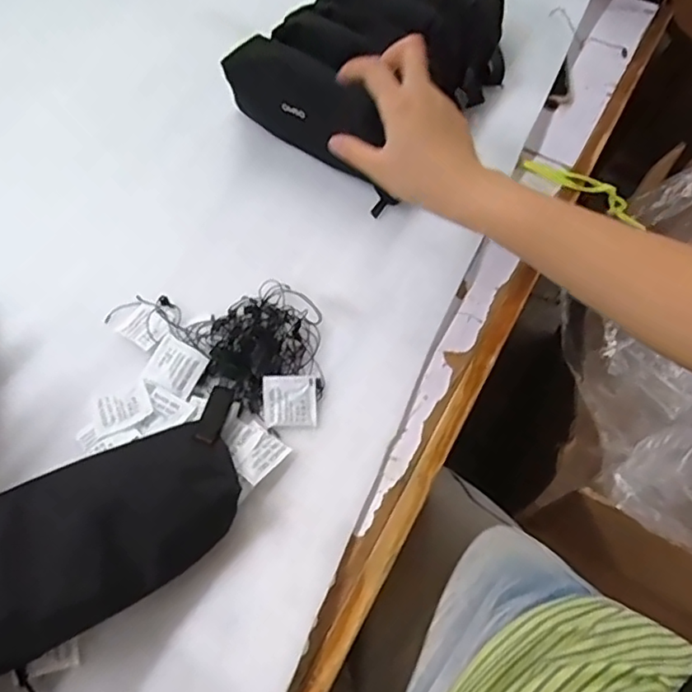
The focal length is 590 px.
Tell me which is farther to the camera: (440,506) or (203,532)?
(440,506)

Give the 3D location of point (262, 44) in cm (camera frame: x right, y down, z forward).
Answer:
(-7.8, -28.0, 54.8)

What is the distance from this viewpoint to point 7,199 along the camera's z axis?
0.61 metres

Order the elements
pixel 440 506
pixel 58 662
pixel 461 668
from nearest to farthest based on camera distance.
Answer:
pixel 58 662
pixel 461 668
pixel 440 506

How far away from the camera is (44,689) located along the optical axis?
36.3 cm

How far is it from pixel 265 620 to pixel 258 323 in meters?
0.23

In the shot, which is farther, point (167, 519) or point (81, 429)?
point (81, 429)

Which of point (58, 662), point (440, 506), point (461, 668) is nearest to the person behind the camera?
point (58, 662)

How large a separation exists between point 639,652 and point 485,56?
1.855 ft

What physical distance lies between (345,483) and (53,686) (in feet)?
0.73

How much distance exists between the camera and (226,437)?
442mm

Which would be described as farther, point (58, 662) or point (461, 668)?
point (461, 668)

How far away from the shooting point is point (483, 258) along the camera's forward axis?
54.6cm

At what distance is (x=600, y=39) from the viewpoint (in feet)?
2.32

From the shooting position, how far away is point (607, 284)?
0.39m

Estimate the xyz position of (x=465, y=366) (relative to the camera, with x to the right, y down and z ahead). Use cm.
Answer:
(9.9, 1.7, 49.0)

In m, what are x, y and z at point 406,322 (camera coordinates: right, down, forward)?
(0.053, -0.020, 0.511)

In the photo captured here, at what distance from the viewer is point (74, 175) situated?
0.63 m

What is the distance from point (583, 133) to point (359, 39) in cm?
27.1

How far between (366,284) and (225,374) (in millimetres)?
149

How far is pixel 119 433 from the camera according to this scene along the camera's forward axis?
0.44 metres

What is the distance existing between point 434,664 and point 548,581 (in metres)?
0.11

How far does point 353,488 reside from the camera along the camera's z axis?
439mm
